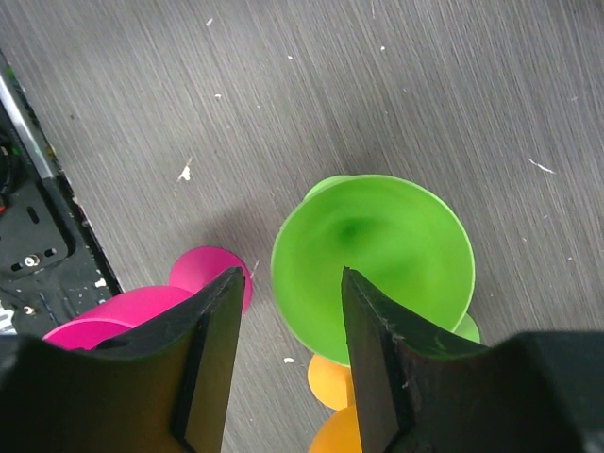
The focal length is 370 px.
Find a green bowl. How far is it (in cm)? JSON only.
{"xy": [378, 226], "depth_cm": 21.6}
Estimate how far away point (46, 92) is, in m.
0.309
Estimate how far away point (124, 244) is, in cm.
32.9
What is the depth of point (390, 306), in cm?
10.0
